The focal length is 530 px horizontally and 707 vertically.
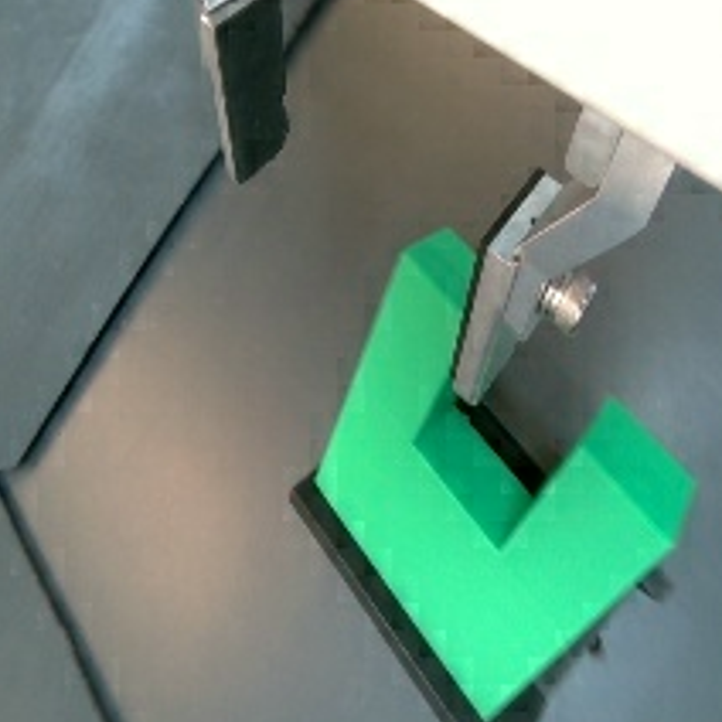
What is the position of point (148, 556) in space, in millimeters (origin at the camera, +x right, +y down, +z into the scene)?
(-119, 82, 290)

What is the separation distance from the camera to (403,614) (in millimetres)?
222

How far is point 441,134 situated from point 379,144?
0.03 metres

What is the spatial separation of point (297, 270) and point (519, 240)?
19.5 centimetres

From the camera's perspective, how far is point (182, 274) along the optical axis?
30.9 cm

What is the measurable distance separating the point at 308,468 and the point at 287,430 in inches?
0.74

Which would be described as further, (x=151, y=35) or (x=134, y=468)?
(x=134, y=468)

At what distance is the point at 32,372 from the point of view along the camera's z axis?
0.996ft

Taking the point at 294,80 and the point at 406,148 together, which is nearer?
the point at 406,148

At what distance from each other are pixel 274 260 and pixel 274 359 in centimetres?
4.2

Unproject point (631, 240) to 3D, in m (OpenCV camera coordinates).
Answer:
(0.123, -0.042, 0.249)

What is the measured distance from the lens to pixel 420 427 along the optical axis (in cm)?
19.2

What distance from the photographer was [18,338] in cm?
29.7

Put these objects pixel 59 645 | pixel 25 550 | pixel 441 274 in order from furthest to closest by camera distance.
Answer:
pixel 25 550 > pixel 59 645 > pixel 441 274

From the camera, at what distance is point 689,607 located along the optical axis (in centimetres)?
22.5

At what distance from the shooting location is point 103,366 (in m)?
0.32

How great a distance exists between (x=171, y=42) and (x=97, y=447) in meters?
0.18

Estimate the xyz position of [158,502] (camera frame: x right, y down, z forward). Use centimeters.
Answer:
(-11.4, 6.0, 29.3)

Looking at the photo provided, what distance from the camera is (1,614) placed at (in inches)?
11.23

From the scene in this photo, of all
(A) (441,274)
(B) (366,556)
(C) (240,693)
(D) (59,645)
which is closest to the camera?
(A) (441,274)

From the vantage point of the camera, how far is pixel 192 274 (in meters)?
0.31

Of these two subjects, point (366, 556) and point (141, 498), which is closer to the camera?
point (366, 556)

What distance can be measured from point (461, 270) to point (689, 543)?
13.7 cm
